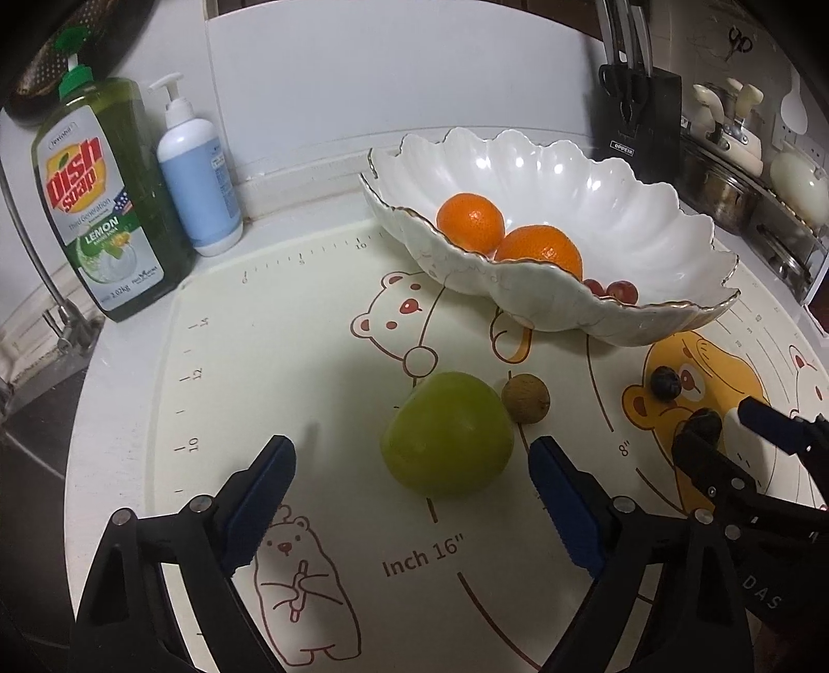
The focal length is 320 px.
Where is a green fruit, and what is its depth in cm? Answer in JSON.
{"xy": [447, 442], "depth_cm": 9.4}
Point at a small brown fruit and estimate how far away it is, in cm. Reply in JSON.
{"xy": [525, 396], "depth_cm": 13.1}
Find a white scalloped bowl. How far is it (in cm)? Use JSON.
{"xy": [631, 232], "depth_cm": 23.4}
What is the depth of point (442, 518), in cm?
11.7
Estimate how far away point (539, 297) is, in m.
0.118
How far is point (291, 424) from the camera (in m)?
0.146
